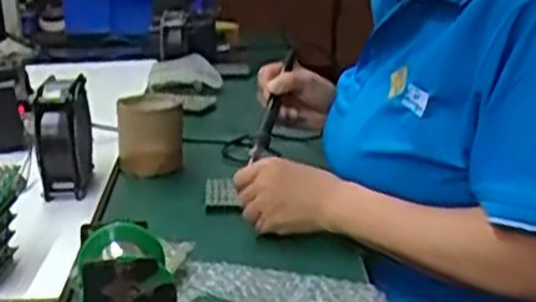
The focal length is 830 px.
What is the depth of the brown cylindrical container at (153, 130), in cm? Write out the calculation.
Edge pixels: (150, 93), (150, 177)
True size ≈ 11.1 cm
Size in pixels = 177 - 93 = 84 px
Depth = focal length × true size / size in pixels = 830 × 11.1 / 84 = 109.7 cm
